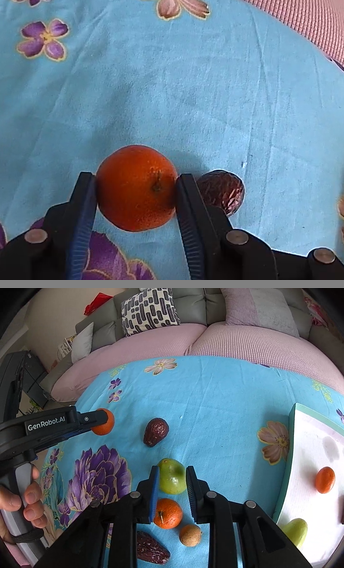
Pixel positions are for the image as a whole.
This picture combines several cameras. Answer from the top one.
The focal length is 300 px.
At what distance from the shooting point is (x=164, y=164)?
12.4 cm

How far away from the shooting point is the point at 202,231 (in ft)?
0.279

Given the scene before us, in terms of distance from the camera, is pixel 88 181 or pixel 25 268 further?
pixel 88 181

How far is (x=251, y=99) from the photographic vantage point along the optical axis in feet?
0.852

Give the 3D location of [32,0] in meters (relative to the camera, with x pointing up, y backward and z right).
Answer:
(0.116, -0.209, -0.117)

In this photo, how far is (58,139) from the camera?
181 mm

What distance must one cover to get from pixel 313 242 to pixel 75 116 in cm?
22.3

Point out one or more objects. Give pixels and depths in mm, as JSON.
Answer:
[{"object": "orange", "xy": [137, 187], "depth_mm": 115}]

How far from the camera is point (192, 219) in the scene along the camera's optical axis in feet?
0.305

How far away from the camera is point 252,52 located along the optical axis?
285 millimetres

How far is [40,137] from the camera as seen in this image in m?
0.176

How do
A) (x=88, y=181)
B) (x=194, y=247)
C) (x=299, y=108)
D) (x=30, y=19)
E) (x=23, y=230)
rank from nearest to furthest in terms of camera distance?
(x=194, y=247)
(x=88, y=181)
(x=23, y=230)
(x=30, y=19)
(x=299, y=108)

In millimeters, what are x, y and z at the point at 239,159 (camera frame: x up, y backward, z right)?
(-16, -232, 54)

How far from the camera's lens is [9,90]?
0.178m

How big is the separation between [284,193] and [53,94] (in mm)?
200

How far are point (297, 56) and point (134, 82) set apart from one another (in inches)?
8.17

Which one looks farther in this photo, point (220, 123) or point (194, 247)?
point (220, 123)

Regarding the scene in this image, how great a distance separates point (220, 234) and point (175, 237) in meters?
0.110
